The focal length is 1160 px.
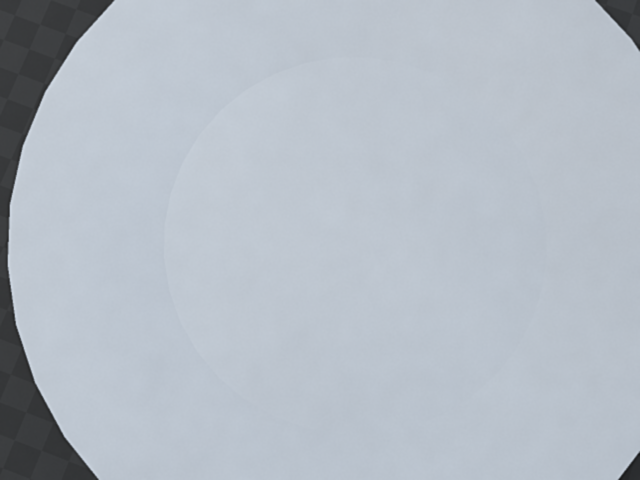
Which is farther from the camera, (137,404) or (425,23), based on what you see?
(425,23)

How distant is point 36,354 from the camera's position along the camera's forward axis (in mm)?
350

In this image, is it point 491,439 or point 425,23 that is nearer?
point 491,439

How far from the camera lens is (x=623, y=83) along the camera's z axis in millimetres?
368

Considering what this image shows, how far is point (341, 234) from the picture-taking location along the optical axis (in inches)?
14.66

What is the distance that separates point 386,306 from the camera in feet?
1.208

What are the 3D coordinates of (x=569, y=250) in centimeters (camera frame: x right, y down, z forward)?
(8.0, 0.3, 36.9)

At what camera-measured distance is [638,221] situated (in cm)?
36.4

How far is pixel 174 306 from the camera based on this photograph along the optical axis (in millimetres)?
368

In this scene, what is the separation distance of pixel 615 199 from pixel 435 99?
66mm

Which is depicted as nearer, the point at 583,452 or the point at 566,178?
the point at 583,452

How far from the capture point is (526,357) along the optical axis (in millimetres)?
364

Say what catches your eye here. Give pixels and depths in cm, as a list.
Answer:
- plate [337, 241]: 37.2 cm

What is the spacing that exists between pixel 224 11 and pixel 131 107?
4.4 cm

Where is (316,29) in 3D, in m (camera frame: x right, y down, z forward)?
(-0.001, -0.069, 0.381)

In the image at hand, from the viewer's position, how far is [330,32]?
1.250 ft

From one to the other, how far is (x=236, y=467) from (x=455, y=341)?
0.079m

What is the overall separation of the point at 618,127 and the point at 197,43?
0.138 m
